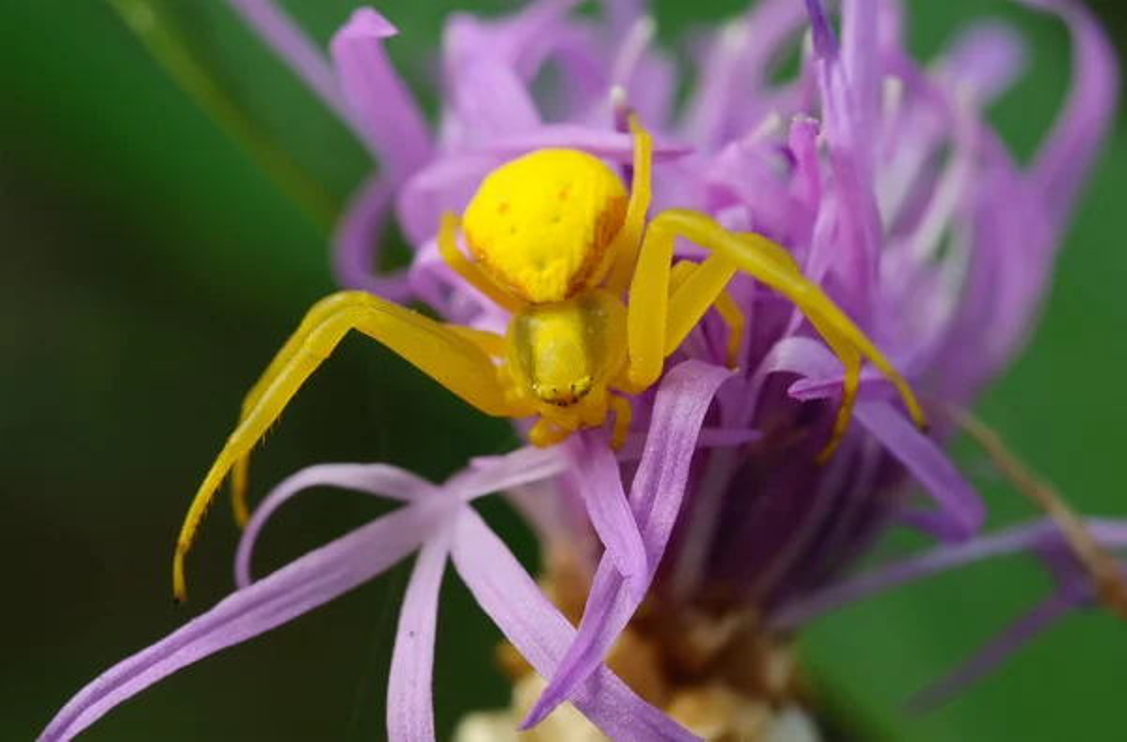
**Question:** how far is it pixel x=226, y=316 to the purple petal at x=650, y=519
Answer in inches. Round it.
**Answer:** roughly 1 inch

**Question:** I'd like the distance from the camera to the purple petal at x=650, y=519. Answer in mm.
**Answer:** roughly 50 millimeters

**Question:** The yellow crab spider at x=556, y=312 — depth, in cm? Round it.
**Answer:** roughly 5 centimeters

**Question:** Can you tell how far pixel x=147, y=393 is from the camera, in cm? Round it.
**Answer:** roughly 6 centimeters

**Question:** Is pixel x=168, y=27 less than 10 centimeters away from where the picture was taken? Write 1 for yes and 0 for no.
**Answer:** 1

